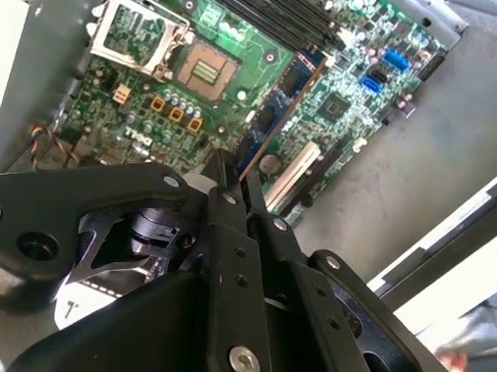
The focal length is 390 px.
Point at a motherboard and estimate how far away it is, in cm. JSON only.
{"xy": [272, 59], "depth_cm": 31.6}
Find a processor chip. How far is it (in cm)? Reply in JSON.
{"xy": [207, 71], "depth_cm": 32.2}
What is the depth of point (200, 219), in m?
0.115
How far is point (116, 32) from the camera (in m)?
0.307
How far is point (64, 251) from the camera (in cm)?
7.1
